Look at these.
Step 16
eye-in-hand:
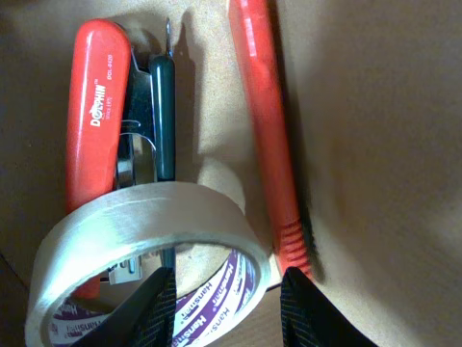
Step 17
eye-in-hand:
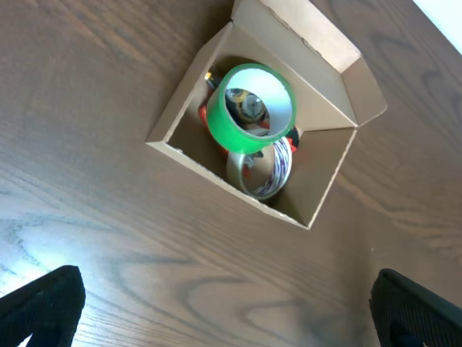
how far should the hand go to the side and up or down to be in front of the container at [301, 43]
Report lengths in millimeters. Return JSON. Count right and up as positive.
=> {"right_mm": 103, "up_mm": 44}
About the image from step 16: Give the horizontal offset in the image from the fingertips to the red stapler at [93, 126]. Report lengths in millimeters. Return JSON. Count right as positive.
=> {"right_mm": -40}
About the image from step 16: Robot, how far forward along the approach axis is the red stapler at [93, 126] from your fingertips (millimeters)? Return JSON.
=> {"answer_mm": 22}
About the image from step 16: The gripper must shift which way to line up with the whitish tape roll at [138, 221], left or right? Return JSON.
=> {"answer": "left"}
